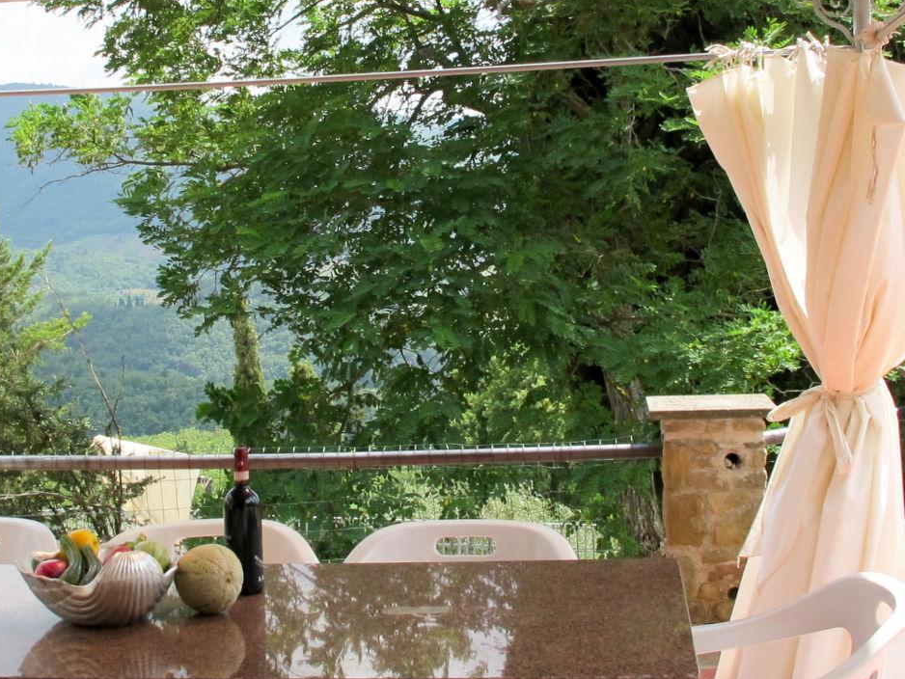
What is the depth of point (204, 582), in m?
3.21
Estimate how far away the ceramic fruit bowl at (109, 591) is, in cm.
311.7
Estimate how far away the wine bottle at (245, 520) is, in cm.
340.4
